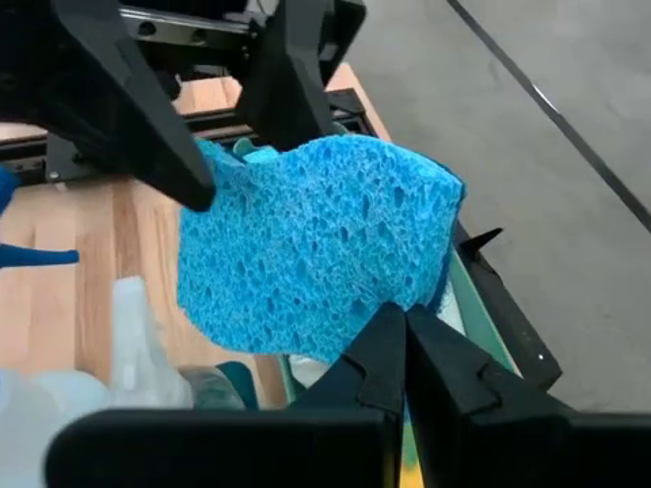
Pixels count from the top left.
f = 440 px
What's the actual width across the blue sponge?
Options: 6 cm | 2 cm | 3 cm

6 cm

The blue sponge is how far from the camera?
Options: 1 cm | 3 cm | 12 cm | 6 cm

12 cm

